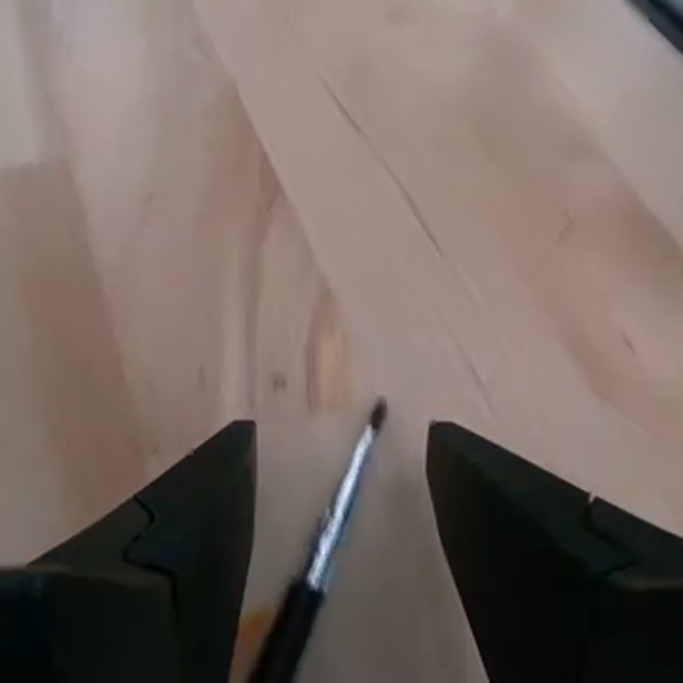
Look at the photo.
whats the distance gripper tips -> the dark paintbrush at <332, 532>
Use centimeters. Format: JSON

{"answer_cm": 1.4}

